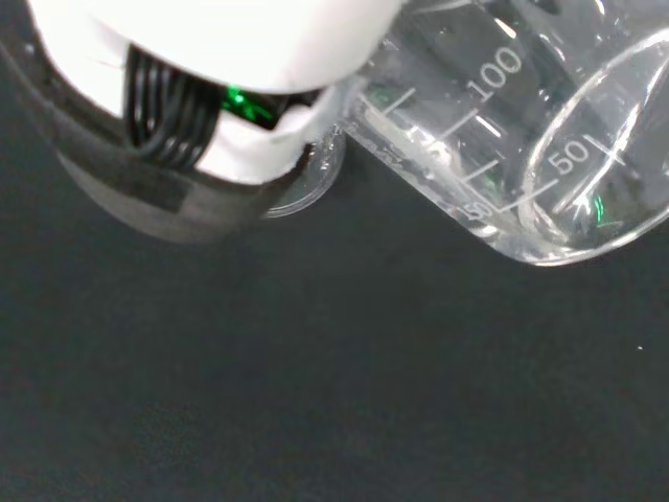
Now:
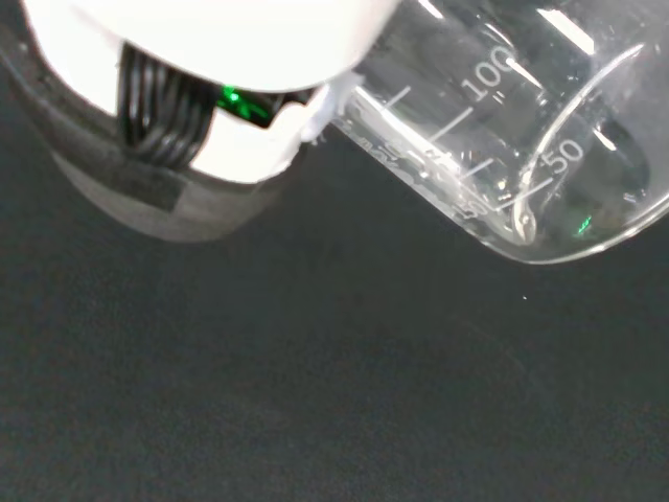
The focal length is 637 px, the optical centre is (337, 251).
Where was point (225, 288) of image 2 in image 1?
[289, 320]
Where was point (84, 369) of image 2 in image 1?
[152, 405]
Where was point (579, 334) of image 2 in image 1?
out of view
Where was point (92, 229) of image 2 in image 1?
[164, 269]
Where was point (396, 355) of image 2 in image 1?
[478, 390]
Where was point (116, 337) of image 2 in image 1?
[183, 372]
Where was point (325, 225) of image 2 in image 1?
[392, 252]
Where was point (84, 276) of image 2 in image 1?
[155, 313]
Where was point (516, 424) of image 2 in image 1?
[635, 473]
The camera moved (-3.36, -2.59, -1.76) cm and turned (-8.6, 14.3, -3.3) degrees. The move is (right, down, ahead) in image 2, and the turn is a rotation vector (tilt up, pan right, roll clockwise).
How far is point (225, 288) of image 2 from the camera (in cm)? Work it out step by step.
In image 1: (289, 320)
Lens distortion: small
With the camera's turn undone = (289, 320) rotated by (8.6, -14.3, 3.3) degrees = (122, 217)
Parallax in x = 122 - 225 = -103 px
Pixels from centre = 122 - 337 = -215 px
Depth = (focal length × move right - pixels from centre × move ahead) / parallax = (637 × (-3.36) - (-215) × (-1.76)) / (-103) = (-2140.32 - 378.4) / (-103) = -2518.72 / (-103) = 24.5 cm
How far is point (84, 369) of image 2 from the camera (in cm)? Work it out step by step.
In image 1: (152, 405)
Lens distortion: small
With the camera's turn undone = (152, 405) rotated by (8.6, -14.3, 3.3) degrees = (-38, 301)
Parallax in x = -38 - 84 = -122 px
Pixels from centre = -38 - 337 = -375 px
Depth = (focal length × move right - pixels from centre × move ahead) / parallax = (637 × (-3.36) - (-375) × (-1.76)) / (-122) = (-2140.32 - 660) / (-122) = -2800.32 / (-122) = 23.0 cm
